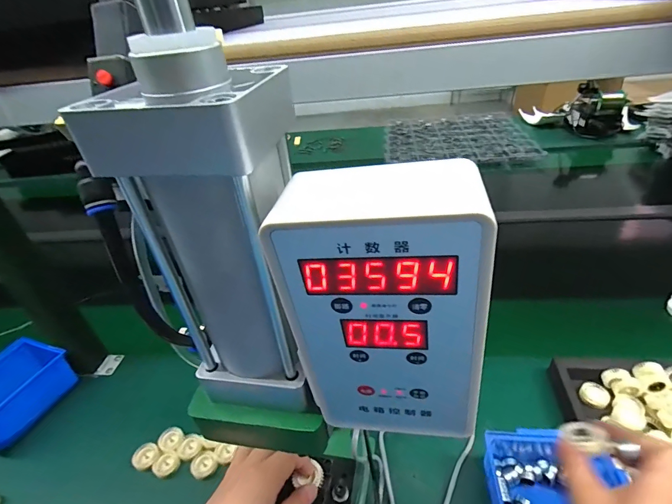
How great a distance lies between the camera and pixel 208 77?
0.160 metres

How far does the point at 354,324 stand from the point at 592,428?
308mm

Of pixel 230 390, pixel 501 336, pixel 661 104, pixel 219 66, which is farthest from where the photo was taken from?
pixel 661 104

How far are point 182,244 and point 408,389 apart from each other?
141mm

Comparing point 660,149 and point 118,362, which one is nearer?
point 118,362

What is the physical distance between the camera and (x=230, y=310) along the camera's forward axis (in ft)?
0.695

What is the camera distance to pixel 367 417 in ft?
0.731

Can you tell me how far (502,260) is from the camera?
120.7cm

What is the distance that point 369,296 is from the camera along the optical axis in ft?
0.527

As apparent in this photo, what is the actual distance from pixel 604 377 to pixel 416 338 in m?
0.474

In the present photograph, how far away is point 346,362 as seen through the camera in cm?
19.0

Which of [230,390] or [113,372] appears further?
[113,372]

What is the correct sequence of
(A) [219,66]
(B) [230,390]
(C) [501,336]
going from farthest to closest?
(C) [501,336] > (B) [230,390] > (A) [219,66]

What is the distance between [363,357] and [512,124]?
147.3cm

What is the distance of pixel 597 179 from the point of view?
1.311 m

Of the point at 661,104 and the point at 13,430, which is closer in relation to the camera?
the point at 13,430

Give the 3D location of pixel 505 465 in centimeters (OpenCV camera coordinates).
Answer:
(19.8, 24.9, 42.7)

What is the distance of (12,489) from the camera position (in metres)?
0.471

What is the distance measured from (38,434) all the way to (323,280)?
0.618m

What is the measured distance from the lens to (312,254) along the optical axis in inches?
5.99

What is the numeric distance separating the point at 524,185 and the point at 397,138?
575 millimetres

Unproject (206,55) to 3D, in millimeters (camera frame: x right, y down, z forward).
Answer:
(-55, -84, 156)

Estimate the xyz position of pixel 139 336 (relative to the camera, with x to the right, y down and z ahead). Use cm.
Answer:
(-36.1, 15.6, 67.4)
